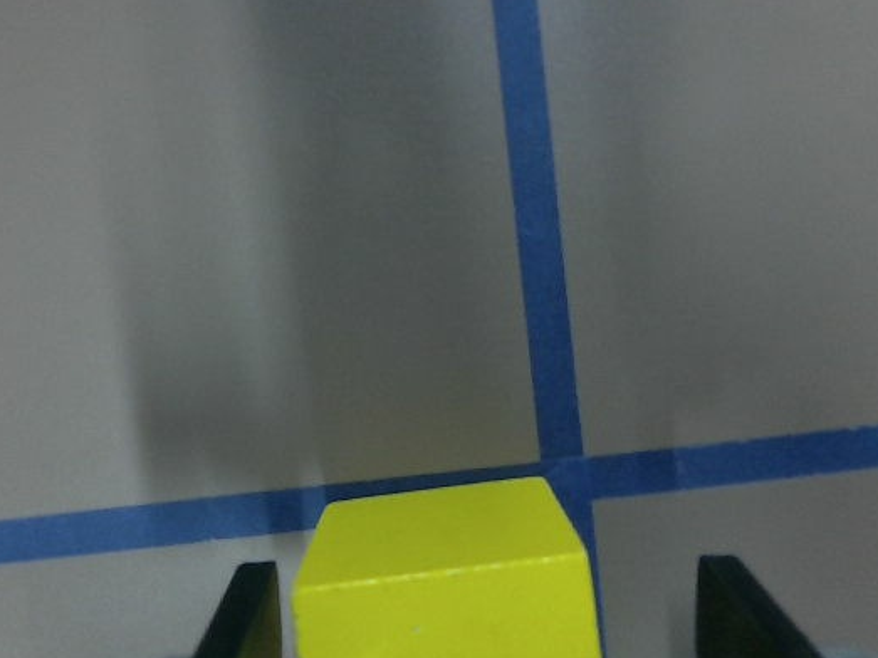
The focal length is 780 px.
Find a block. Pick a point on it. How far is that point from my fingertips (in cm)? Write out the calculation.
Where the fingertips would meet: at (484, 584), depth: about 16.0 cm
Block: at (444, 595), depth: about 12.7 cm
Forward = object depth - fingertip depth = 12.7 - 16.0 = -3.3 cm
Right of the fingertips: about -0.9 cm
Down from the fingertips: about -1.0 cm
Distance = sqrt(forward^2 + right^2 + down^2) = sqrt((-3.3)^2 + (-0.9)^2 + (-1.0)^2) = 3.6 cm
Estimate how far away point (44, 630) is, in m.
0.18
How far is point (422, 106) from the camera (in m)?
0.17
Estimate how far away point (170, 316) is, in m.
0.17
